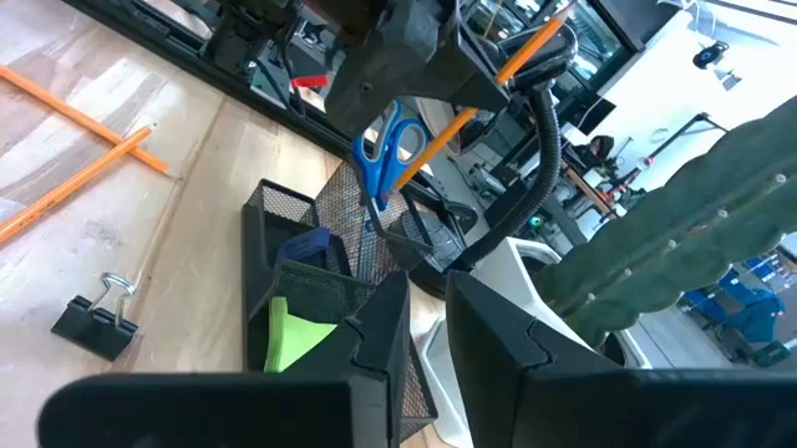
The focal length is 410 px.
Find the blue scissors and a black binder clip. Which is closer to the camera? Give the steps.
Blue scissors: pixel (382, 167), depth ~ 34.9 cm
Black binder clip: pixel (97, 330), depth ~ 20.0 cm
Depths: 20.0 < 34.9
Closer: black binder clip
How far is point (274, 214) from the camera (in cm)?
35.7
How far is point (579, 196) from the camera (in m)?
3.621
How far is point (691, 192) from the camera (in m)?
0.257
